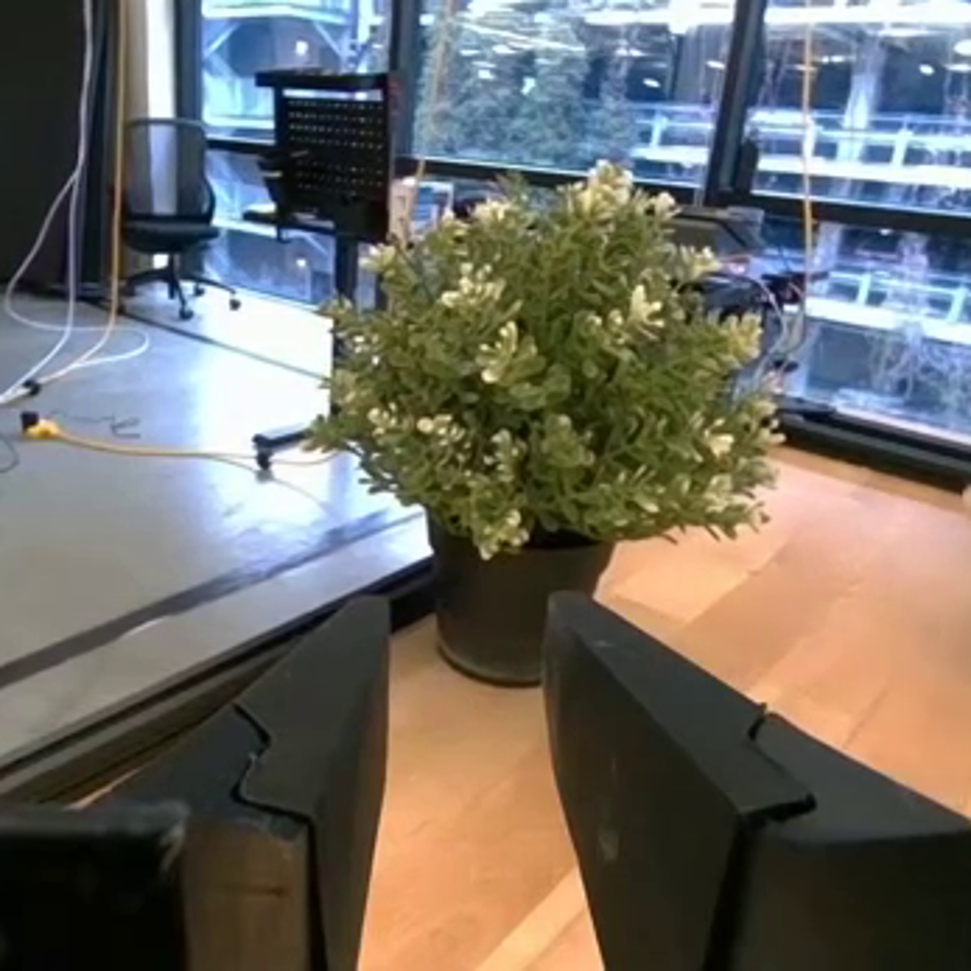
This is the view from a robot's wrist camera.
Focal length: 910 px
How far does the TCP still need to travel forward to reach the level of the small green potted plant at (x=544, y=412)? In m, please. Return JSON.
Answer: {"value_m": 0.216}
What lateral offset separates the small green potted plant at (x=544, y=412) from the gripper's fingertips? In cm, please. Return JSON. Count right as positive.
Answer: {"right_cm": 4.4}
